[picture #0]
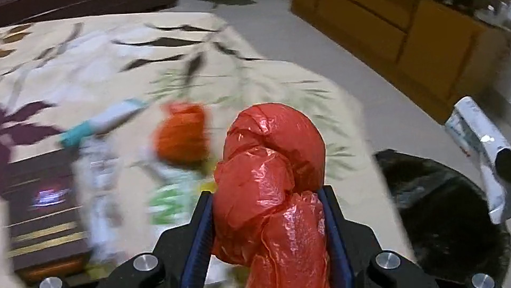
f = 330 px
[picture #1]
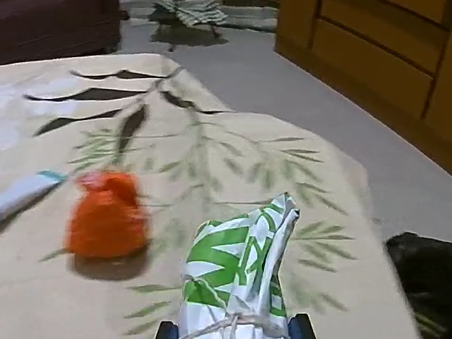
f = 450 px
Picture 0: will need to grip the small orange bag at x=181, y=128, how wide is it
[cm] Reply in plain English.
A grasp on the small orange bag at x=181, y=128 requires a jaw opening of about 4.1 cm.
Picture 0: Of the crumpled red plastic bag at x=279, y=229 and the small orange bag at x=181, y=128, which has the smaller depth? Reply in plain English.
Checking the crumpled red plastic bag at x=279, y=229 against the small orange bag at x=181, y=128, the one with less depth is the crumpled red plastic bag.
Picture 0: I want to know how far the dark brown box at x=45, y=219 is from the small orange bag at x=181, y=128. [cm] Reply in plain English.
A string stretched from the dark brown box at x=45, y=219 to the small orange bag at x=181, y=128 would measure 10.8 cm.
